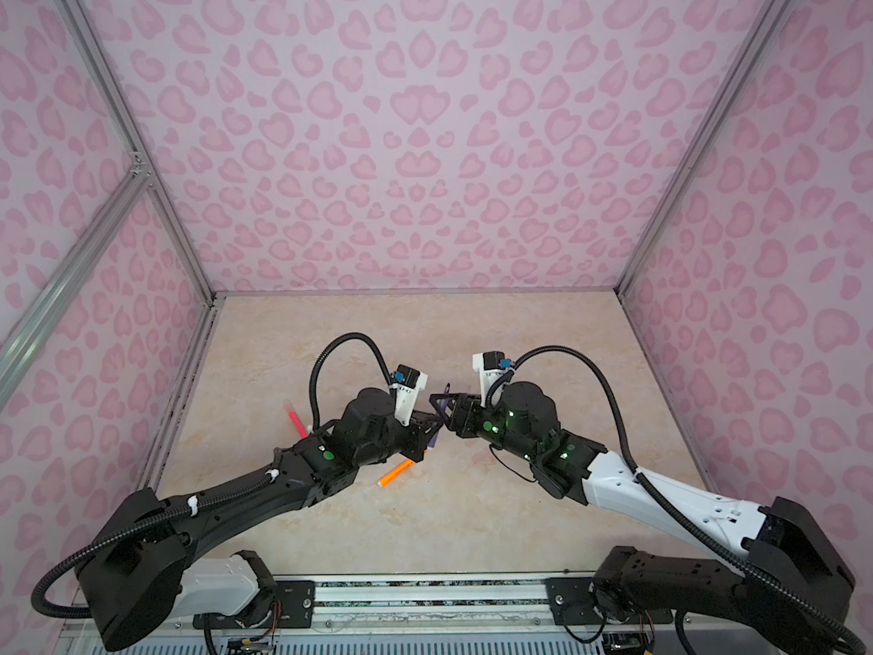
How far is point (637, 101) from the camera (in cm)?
87.9
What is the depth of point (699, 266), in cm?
98.4
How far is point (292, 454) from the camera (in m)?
0.580
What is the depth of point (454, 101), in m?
0.883
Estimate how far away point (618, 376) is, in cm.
105.4
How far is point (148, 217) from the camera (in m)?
0.993
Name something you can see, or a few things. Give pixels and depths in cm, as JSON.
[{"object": "aluminium base rail", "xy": [342, 604], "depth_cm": 76.2}]
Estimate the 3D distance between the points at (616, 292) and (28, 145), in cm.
134.9
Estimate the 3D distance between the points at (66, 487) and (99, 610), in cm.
43.8
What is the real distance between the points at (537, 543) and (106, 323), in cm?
94.1
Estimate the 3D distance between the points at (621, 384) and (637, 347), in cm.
14.6
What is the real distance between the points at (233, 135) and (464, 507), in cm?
90.5
